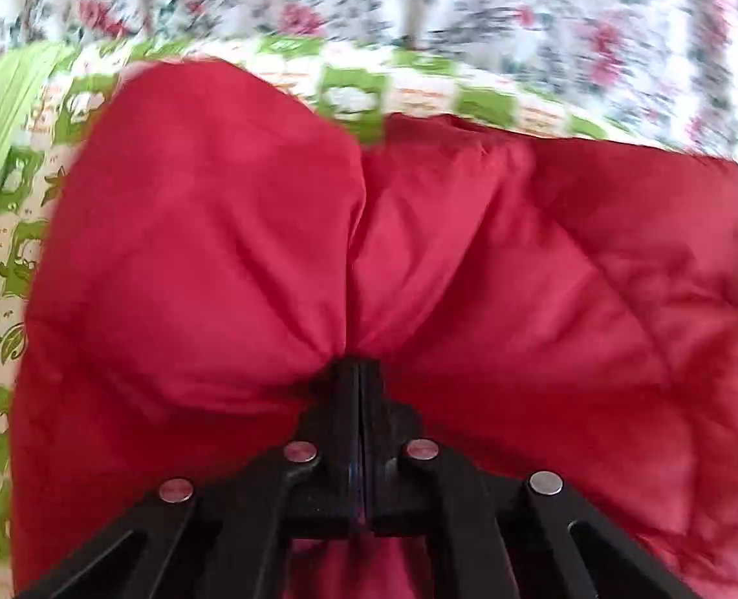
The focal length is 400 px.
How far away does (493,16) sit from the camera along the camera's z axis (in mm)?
186

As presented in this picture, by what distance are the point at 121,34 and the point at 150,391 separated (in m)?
0.233

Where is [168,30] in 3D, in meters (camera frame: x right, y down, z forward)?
(-0.125, -0.166, 0.184)

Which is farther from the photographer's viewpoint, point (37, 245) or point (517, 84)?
point (517, 84)

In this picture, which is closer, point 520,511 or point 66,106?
point 520,511

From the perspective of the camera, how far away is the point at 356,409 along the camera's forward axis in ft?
0.311

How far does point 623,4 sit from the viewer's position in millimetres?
162

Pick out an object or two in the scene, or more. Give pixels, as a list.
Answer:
- green-and-white patterned blanket [2,298]
- red quilted padded garment [436,247]

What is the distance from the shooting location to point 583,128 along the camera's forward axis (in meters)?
0.226

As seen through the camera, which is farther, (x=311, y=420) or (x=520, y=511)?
(x=311, y=420)

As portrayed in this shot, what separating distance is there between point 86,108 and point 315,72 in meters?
0.141

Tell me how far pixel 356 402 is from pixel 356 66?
0.184 metres

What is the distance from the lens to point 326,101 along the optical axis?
195 mm

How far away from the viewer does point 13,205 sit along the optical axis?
160 mm

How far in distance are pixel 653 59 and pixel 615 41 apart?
0.132ft

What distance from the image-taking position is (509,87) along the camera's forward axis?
0.215m

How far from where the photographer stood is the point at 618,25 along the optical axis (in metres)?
0.176

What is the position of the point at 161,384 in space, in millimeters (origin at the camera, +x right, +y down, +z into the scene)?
(-61, 26, 105)
